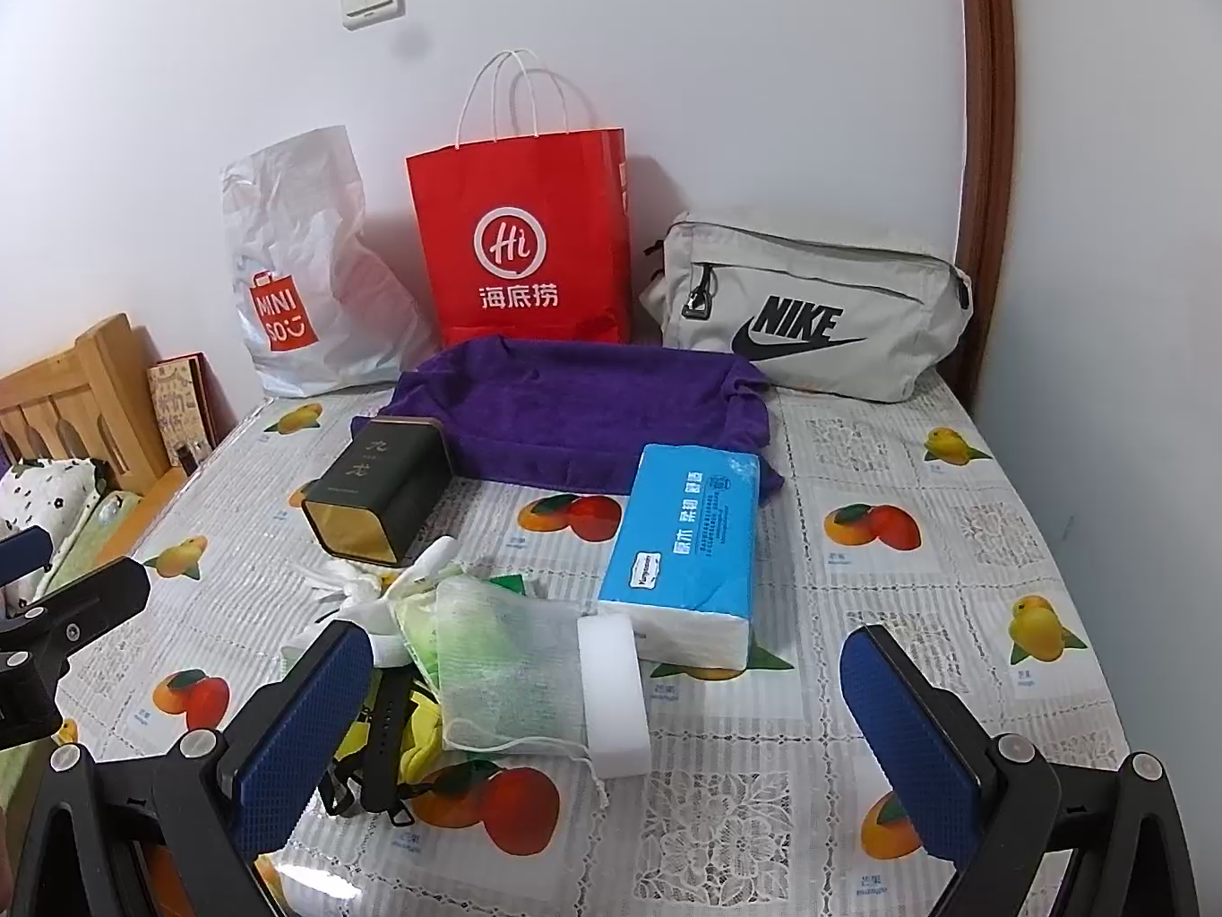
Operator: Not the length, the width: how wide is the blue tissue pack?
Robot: 8.6 cm
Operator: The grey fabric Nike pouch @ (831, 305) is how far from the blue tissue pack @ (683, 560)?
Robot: 36.6 cm
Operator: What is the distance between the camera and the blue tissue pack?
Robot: 32.2 cm
